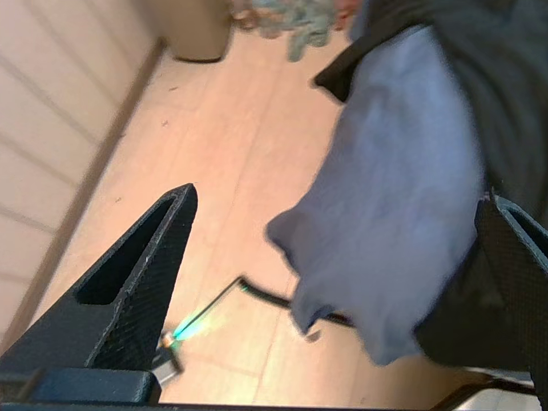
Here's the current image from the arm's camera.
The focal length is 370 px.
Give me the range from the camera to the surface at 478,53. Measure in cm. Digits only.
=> 34.1
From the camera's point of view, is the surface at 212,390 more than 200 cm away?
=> no
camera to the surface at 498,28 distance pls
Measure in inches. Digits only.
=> 13.8
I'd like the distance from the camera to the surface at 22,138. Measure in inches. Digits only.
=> 33.6
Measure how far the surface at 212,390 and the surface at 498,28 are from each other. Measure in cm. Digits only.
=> 83.9
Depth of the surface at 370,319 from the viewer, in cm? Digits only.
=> 37.5
